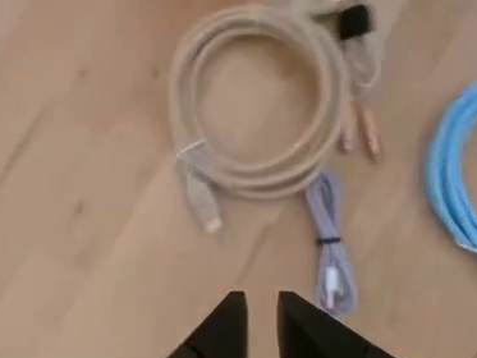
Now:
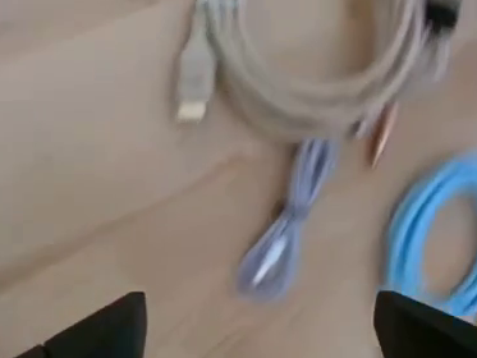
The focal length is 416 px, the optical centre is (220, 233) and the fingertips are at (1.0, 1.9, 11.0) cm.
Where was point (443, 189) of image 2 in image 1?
[454, 135]
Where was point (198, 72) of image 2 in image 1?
[202, 201]
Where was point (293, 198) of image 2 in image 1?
[322, 233]
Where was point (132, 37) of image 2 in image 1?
[152, 207]
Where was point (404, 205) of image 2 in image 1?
[428, 169]
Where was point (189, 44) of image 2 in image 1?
[188, 185]
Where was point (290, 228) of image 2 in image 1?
[333, 252]
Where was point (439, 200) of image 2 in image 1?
[456, 146]
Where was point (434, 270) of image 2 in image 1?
out of view
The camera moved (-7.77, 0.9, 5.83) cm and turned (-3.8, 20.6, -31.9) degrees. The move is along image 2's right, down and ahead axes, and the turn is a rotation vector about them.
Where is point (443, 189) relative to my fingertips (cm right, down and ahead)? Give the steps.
Match in image 1: (454, 135)
Lens distortion: small
Corrected for the turn = (454, 135) rotated by (3.8, -20.6, 31.9) degrees = (312, 206)
Shift in x = 312 - 443 = -131 px
Pixels from centre = 312 - 220 = 92 px
Depth = (focal length * move right - pixels from centre * move ahead) / shift = (416 * (-7.77) - 92 * 5.83) / (-131) = (-3232.32 - 536.36) / (-131) = -3768.68 / (-131) = 28.8 cm
Right of the camera = (x - centre x) * depth / focal length = (443 - 220) * 28.8 / 416 = 15.4 cm
Down from the camera = (y - centre y) * depth / focal length = (189 - 233) * 28.8 / 416 = -3.0 cm
From the fingertips = (right, down, depth) - fingertips = (15.4, -3.0, 28.8) - (1.0, 1.9, 11.0) = (14.4, -4.9, 17.8) cm
Between the fingers? no
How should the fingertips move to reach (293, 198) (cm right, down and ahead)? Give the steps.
Match in image 1: (322, 233)
Lens distortion: small
Corrected for the turn = (322, 233) rotated by (3.8, -20.6, 31.9) degrees = (170, 219)
Shift in x = 170 - 293 = -123 px
Pixels from centre = 170 - 220 = -50 px
Depth = (focal length * move right - pixels from centre * move ahead) / shift = (416 * (-7.77) - (-50) * 5.83) / (-123) = (-3232.32 - (-291.5)) / (-123) = -2940.82 / (-123) = 23.9 cm
Right of the camera = (x - centre x) * depth / focal length = (293 - 220) * 23.9 / 416 = 4.2 cm
Down from the camera = (y - centre y) * depth / focal length = (198 - 233) * 23.9 / 416 = -2.0 cm
From the fingertips = (right, down, depth) - fingertips = (4.2, -2.0, 23.9) - (1.0, 1.9, 11.0) = (3.2, -3.9, 12.9) cm
Between the fingers? no
